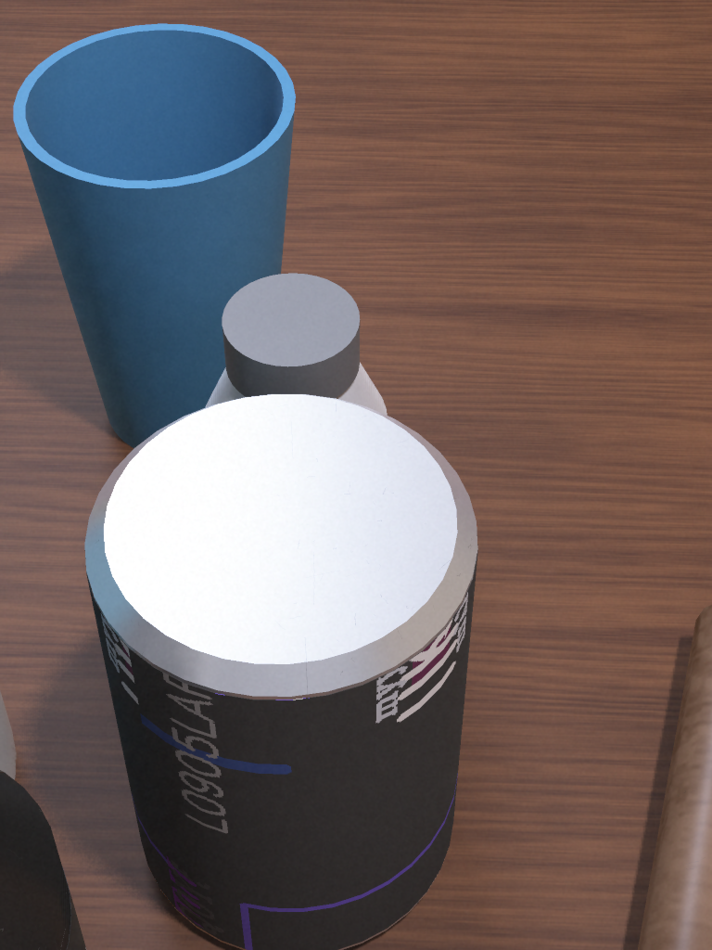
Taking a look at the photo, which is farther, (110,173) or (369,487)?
(110,173)

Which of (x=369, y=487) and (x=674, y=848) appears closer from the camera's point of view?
(x=369, y=487)

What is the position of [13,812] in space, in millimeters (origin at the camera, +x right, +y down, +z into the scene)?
(-56, 55, 257)

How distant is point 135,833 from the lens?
0.37 meters

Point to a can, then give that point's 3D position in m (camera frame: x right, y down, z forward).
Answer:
[287, 662], at (-0.012, 0.032, 0.273)

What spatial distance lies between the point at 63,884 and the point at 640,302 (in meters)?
0.30

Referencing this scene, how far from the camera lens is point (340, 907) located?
334 millimetres

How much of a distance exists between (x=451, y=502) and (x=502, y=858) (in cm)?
11.2

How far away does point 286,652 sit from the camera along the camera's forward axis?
27.4 cm

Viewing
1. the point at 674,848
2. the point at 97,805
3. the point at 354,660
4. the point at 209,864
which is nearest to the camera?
the point at 354,660

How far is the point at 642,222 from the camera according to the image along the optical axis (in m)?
0.53

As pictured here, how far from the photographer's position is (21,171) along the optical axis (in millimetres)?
544

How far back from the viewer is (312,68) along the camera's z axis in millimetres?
586

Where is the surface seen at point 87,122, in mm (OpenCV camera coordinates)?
(-72, -94, 421)

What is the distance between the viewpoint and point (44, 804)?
379 mm

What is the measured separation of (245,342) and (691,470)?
0.548 feet

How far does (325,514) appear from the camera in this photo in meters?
0.29

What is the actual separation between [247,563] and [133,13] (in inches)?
15.10
